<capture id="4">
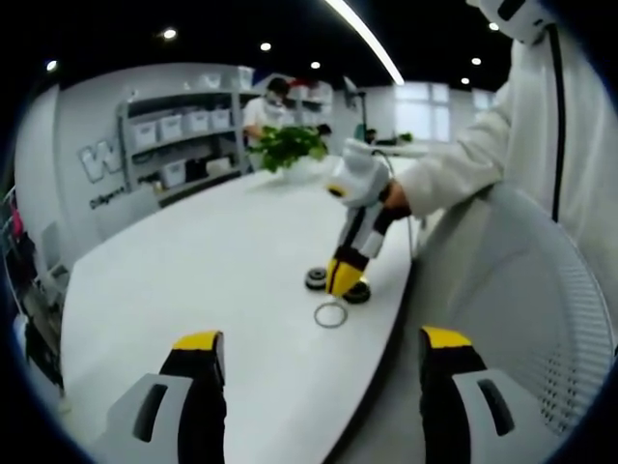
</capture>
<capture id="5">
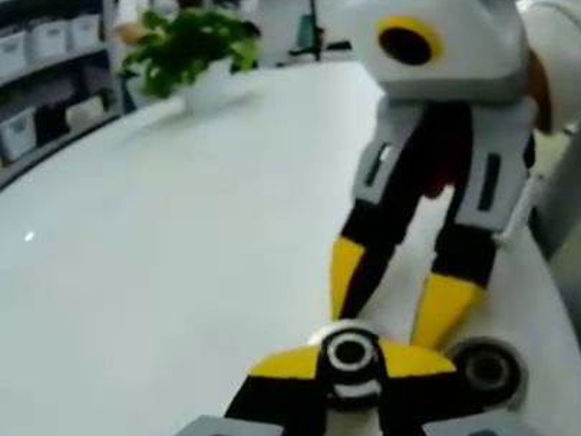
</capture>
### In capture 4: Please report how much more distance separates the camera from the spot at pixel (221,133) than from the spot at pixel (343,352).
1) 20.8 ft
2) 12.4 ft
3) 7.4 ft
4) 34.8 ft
3

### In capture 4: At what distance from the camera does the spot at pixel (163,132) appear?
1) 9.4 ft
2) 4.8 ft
2

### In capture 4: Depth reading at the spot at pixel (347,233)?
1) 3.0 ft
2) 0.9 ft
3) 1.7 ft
2

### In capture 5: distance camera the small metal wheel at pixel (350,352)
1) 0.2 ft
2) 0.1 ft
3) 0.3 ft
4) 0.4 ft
4

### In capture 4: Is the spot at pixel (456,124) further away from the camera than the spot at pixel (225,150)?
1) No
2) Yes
2

